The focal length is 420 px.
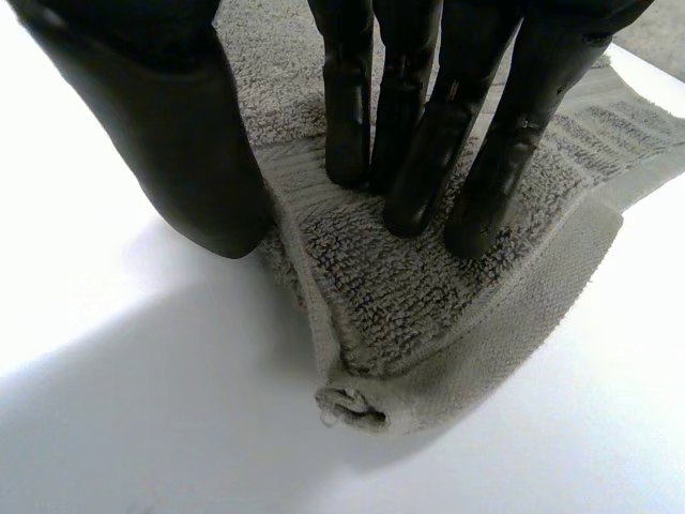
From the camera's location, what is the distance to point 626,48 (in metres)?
0.56
